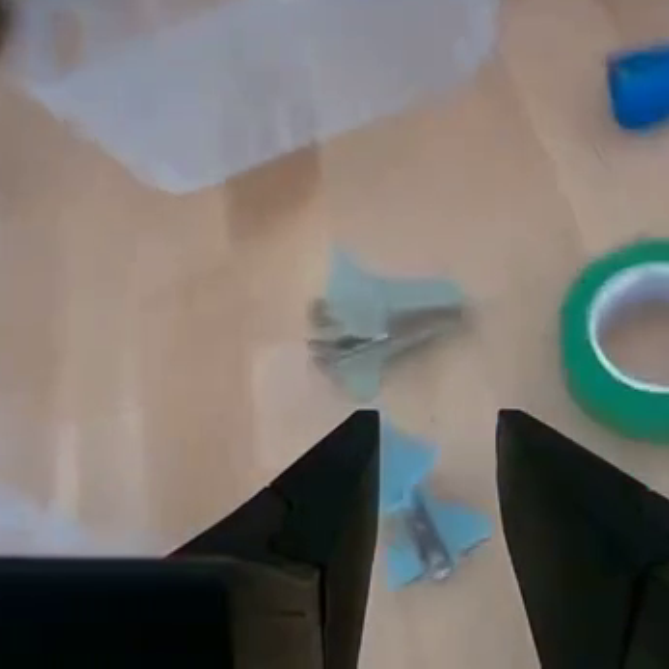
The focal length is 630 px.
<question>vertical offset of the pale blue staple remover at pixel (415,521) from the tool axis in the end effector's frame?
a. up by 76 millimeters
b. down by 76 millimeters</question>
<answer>b.</answer>
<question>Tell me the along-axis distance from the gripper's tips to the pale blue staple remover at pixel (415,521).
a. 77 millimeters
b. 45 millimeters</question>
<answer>a.</answer>
